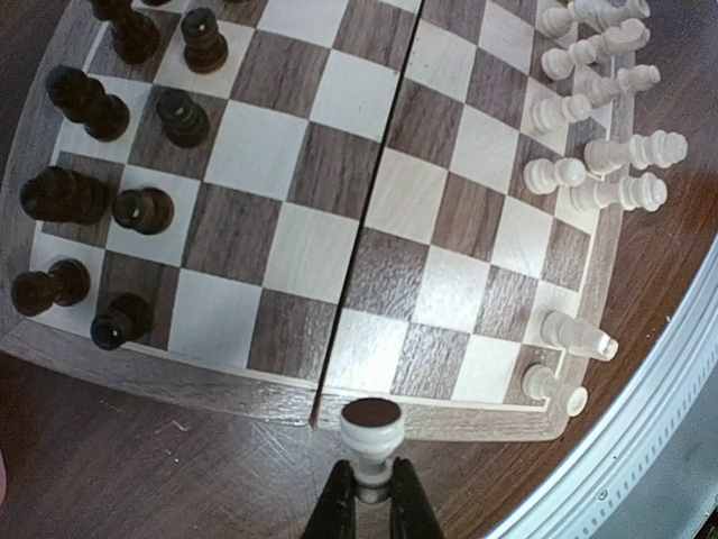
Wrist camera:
closer: the spot at pixel x=283, y=329 or the spot at pixel x=552, y=337: The spot at pixel x=283, y=329
camera-to-spot at pixel x=626, y=472 distance: 25.1 cm
depth at the spot at pixel x=134, y=356: 11.8 cm
3D dist the spot at pixel x=283, y=329 to the spot at pixel x=626, y=472: 32.1 cm
the spot at pixel x=444, y=311 distance to camera: 15.0 cm
the spot at pixel x=411, y=320 range from camera: 14.6 cm
sensor-to-spot at pixel x=644, y=80 distance: 12.8 cm
